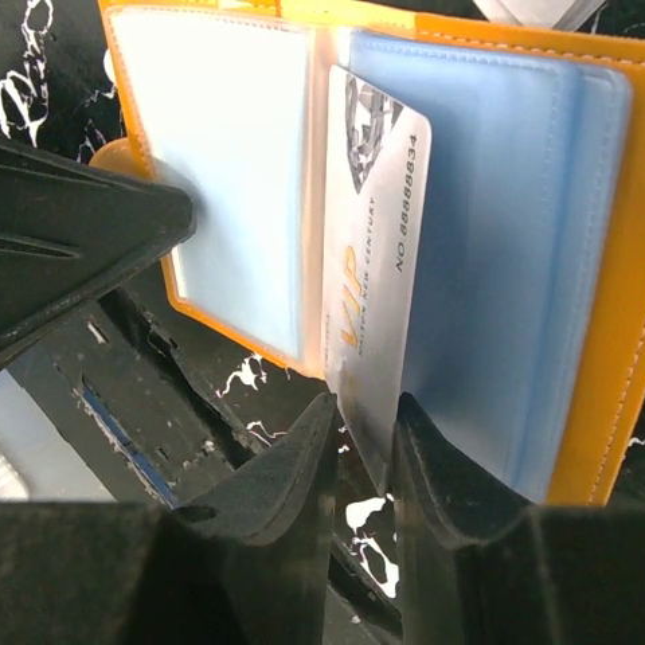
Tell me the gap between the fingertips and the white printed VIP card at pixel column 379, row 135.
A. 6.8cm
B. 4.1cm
A
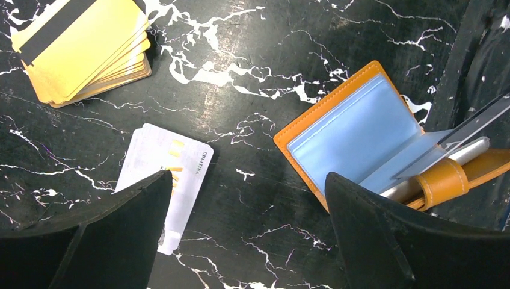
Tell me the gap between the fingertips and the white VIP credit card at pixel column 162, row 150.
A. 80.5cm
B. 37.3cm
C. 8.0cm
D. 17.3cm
C
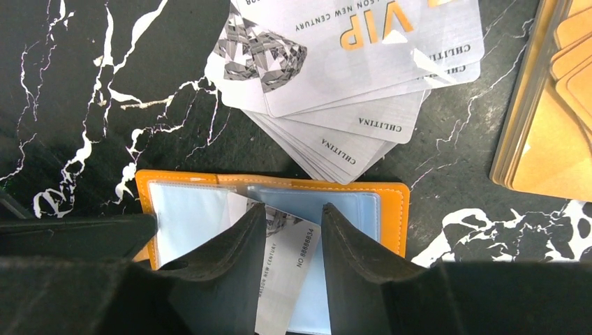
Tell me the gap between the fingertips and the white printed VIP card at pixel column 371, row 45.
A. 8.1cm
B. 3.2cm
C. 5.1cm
A
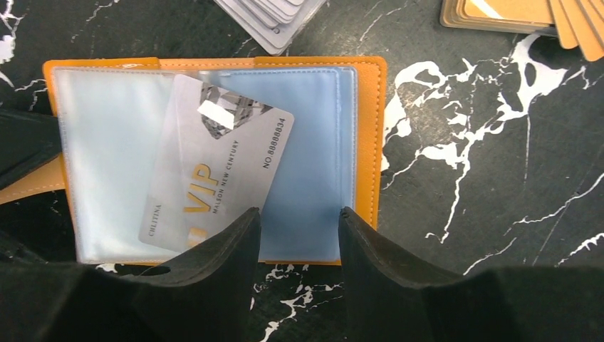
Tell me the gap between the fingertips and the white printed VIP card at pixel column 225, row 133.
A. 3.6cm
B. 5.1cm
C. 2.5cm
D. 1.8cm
B
